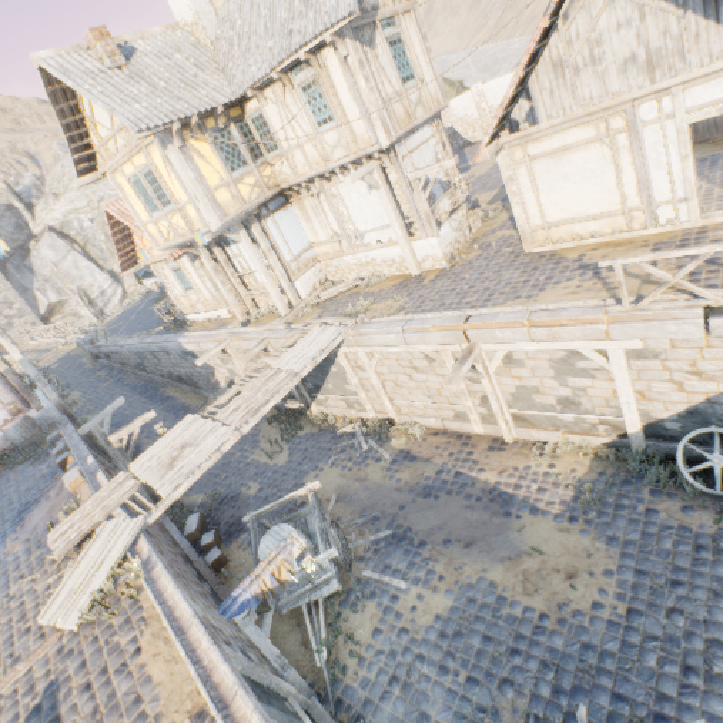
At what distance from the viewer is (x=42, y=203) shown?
1858 inches

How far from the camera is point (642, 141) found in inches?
372

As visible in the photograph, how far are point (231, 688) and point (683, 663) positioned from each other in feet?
20.7

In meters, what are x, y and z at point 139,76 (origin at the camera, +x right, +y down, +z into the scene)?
(-6.43, -8.25, 12.31)

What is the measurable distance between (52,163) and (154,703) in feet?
289

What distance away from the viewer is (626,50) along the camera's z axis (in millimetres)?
8565

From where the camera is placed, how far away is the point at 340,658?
9164 millimetres

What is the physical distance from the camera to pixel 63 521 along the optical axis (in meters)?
10.4

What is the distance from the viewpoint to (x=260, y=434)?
17.2 metres

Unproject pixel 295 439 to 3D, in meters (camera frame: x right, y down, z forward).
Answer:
(-2.28, 2.64, 15.85)

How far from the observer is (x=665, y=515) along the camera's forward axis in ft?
29.0

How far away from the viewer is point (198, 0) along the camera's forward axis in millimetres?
13706

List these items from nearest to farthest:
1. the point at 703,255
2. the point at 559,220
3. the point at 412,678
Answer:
the point at 703,255 → the point at 412,678 → the point at 559,220

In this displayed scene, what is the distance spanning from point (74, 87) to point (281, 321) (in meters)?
8.71

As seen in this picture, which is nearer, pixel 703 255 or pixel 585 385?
pixel 703 255

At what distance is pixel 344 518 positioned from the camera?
12009 mm

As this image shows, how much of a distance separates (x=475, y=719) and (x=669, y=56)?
38.8 feet

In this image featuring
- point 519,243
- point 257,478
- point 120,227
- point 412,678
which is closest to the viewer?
point 412,678

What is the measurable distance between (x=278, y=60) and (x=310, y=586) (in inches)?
506

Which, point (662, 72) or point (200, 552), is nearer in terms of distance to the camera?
point (662, 72)

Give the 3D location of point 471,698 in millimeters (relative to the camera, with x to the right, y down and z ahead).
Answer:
(1728, 5322, 7791)

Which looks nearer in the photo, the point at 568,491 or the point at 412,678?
the point at 412,678

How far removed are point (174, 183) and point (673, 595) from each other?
14.7m
